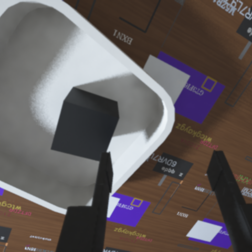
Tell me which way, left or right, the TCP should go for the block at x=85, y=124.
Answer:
I'm going with left.
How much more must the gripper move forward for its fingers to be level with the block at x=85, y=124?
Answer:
2.5 cm more.
